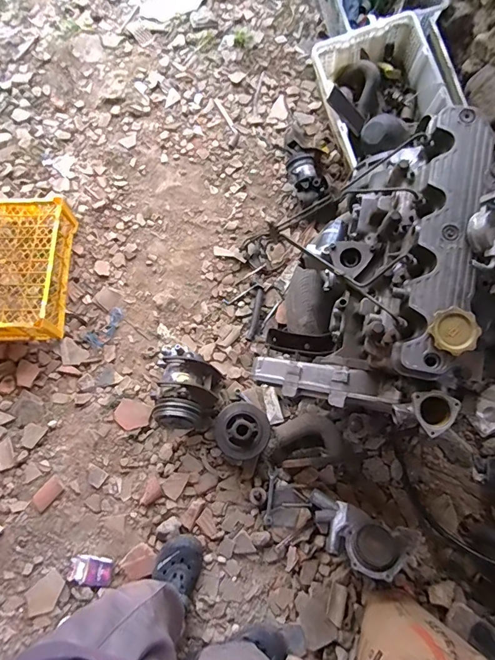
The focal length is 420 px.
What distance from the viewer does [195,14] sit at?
5.663ft

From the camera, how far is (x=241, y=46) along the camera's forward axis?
1672 mm

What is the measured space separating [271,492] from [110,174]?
122.2 centimetres

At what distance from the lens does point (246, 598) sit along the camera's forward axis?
1111mm

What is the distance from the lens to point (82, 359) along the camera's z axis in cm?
131.8

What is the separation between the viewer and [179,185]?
1.50 meters

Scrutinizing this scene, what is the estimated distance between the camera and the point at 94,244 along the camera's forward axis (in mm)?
1439

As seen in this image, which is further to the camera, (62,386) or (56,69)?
(56,69)

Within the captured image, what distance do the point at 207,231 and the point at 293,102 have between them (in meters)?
0.63

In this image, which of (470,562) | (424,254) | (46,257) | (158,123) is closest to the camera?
(424,254)

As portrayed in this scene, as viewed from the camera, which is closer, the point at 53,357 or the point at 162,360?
the point at 162,360

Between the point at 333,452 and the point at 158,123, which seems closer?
the point at 333,452

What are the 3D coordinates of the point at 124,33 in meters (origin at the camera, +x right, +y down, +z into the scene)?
(-0.501, -1.209, 1.704)

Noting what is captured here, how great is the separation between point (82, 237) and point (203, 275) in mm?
445

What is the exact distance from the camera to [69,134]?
1577mm

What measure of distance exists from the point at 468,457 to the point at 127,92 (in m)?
1.72

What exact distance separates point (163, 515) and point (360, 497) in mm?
557

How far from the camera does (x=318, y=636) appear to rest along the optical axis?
3.485 feet

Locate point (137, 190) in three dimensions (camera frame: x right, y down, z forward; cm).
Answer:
(-39.5, -49.8, 149.7)

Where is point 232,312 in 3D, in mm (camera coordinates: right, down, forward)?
(-48, -58, 1354)

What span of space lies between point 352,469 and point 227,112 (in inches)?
52.85

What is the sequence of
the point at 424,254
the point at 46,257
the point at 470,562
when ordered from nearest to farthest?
the point at 424,254 → the point at 470,562 → the point at 46,257

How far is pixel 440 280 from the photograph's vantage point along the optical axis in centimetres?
68.3
